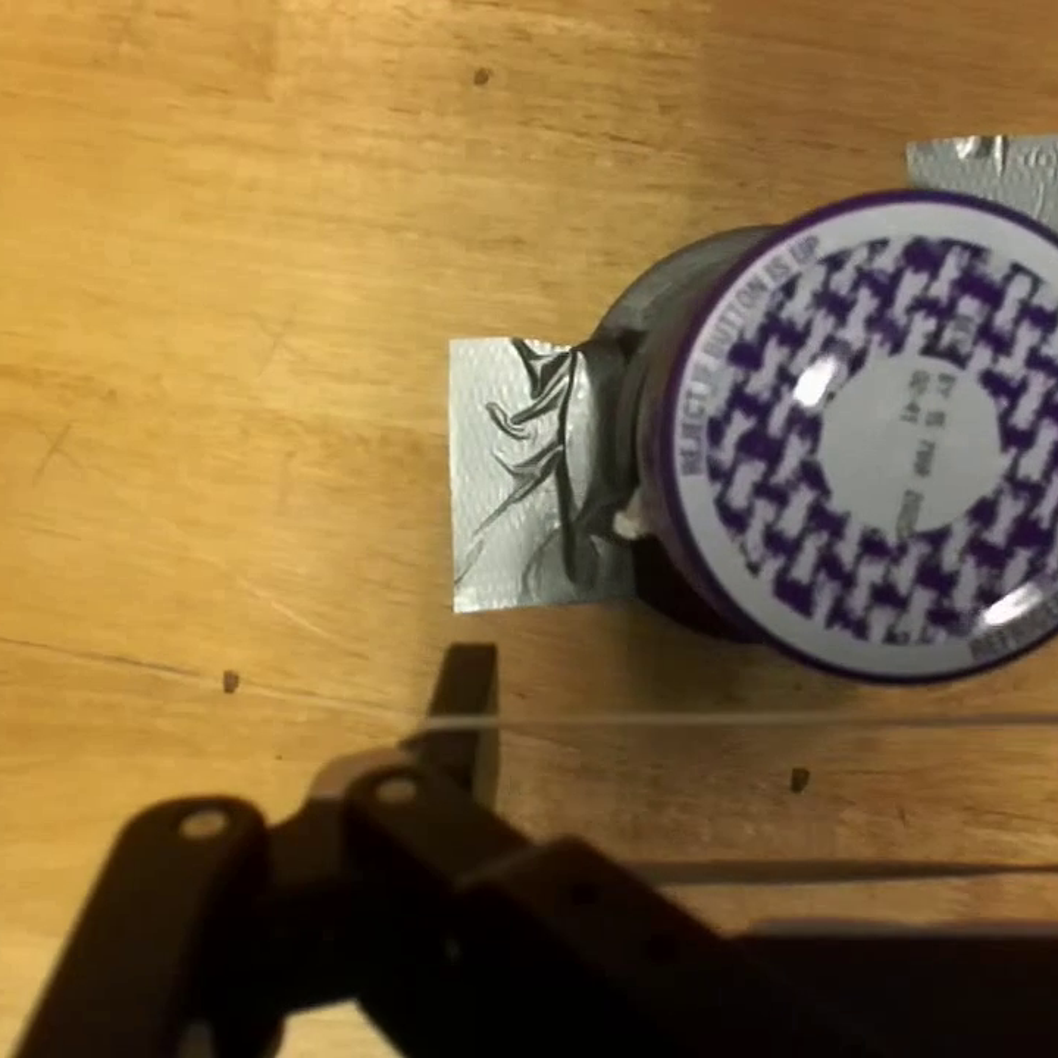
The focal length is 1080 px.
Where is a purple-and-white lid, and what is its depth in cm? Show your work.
Position in the image: (904, 423)
Edge pixels: (775, 642), (1046, 229)
Size in the image = √((1046 - 775)² + (642 - 229)²) = 494 px
True size ≈ 6.4 cm
Distance = focal length × true size / size in the image = 1080 × 6.4 / 494 = 14.0 cm
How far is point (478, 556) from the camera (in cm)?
27.9
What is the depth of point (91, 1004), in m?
0.08
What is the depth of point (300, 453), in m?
0.28
